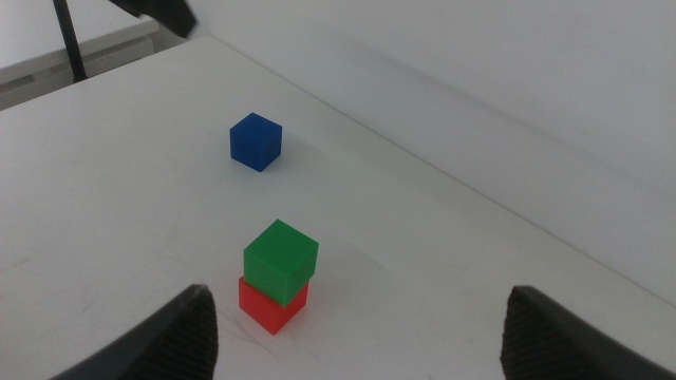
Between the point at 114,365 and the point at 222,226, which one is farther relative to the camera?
the point at 222,226

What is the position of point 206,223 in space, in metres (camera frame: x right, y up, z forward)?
(-0.159, -0.041, 0.576)

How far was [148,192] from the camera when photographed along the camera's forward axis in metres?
0.599

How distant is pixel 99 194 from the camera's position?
593 millimetres

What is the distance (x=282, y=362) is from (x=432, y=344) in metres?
0.159

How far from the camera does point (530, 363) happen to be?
10.4 cm

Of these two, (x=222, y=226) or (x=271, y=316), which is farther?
(x=222, y=226)

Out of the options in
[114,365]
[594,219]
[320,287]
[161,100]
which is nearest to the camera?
[114,365]

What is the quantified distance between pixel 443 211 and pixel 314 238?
18.5cm

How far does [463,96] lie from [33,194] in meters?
0.551

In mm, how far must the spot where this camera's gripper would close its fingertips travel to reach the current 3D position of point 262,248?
324

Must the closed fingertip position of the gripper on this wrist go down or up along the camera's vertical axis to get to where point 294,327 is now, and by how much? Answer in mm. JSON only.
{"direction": "down", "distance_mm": 114}

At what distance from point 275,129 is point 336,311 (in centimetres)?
25.9

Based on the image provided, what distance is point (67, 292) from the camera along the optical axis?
1.632 ft

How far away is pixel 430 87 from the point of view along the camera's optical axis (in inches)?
25.60

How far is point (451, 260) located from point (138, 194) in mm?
396

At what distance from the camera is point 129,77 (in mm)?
767

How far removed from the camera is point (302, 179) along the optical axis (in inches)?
25.52

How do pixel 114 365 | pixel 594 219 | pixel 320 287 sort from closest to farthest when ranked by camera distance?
pixel 114 365, pixel 320 287, pixel 594 219

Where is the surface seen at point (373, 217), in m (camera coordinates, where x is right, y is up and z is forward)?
(0.045, -0.038, 0.618)

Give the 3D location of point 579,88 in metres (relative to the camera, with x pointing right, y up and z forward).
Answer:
(0.265, 0.111, 0.528)

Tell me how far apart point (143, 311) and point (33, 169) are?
0.879 feet

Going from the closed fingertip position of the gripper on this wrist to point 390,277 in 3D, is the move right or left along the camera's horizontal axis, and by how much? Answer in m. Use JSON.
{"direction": "right", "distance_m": 0.054}

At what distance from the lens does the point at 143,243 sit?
0.548 metres

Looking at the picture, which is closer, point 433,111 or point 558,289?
point 558,289

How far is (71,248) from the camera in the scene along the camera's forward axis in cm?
53.7

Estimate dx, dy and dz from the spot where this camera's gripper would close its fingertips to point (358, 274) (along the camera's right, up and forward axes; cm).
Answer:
(1.7, -6.8, 43.7)
